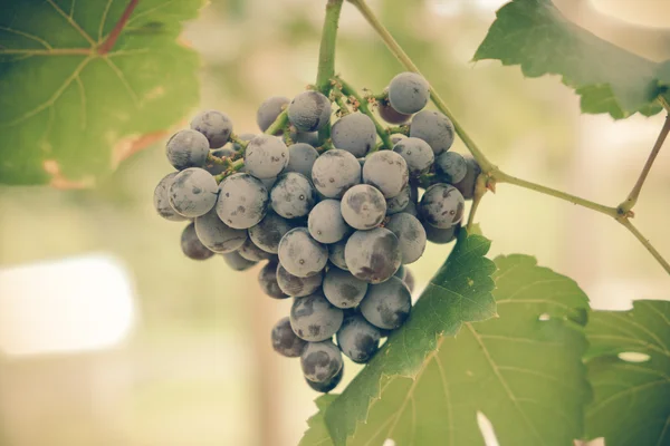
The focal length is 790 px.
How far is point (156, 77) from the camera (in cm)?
32.2
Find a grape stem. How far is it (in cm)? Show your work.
Pixel: (365, 110)
Edges: (338, 77), (392, 148)
Apparent size = sqrt((392 - 338)^2 + (148 - 77)^2) = 89 px
Actual size ≈ 2.8 cm
Distance from the camera = focal length * actual size / apparent size = 790 * 2.8 / 89 = 24.9 cm
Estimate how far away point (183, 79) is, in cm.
32.6
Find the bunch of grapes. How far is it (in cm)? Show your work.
Pixel: (322, 211)
Edges: (154, 197), (460, 220)
Apparent size = sqrt((460 - 154)^2 + (220 - 197)^2) = 307 px
Actual size ≈ 9.4 cm
Distance from the camera = focal length * actual size / apparent size = 790 * 9.4 / 307 = 24.2 cm
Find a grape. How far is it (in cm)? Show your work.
Pixel: (241, 201)
Edges: (240, 229), (243, 174)
Apparent size = sqrt((243 - 240)^2 + (229 - 174)^2) = 55 px
Actual size ≈ 1.6 cm
Distance from the camera = focal length * actual size / apparent size = 790 * 1.6 / 55 = 23.0 cm
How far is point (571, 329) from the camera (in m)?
0.285
